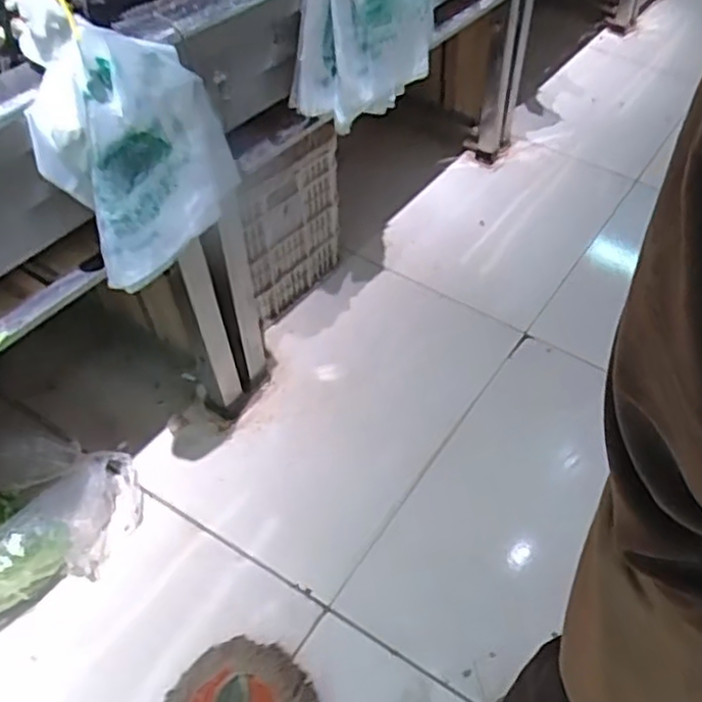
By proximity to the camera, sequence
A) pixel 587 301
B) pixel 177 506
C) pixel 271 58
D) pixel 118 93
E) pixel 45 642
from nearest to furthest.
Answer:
pixel 118 93 < pixel 271 58 < pixel 45 642 < pixel 177 506 < pixel 587 301

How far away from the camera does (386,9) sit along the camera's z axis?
121.6 cm

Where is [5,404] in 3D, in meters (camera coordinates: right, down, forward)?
(-0.691, 0.111, 1.503)

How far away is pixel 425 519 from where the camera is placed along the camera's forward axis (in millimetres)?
1472

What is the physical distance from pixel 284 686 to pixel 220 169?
0.83 meters

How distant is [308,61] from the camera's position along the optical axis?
3.709 feet

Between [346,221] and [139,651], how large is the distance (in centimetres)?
130.2

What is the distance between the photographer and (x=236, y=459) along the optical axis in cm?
150.7

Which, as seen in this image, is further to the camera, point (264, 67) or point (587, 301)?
point (587, 301)

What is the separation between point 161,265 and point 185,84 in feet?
0.76

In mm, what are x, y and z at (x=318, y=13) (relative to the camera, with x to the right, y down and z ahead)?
(-46, -543, 1126)

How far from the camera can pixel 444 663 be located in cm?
120.3

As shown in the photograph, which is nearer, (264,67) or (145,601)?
(264,67)

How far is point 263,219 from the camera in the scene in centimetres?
153.8

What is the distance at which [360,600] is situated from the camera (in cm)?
131.3

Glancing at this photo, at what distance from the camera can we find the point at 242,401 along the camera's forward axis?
156.3 cm

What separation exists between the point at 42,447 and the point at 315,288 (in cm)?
74.4

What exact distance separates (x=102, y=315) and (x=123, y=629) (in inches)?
24.85

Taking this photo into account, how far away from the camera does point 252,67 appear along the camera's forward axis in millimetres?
1101

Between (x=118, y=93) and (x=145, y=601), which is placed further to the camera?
(x=145, y=601)

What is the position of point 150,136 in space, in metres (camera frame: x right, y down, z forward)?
(-0.243, -0.267, 0.899)

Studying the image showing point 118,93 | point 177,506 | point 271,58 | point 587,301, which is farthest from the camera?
point 587,301

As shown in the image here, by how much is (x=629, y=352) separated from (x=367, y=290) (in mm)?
1606
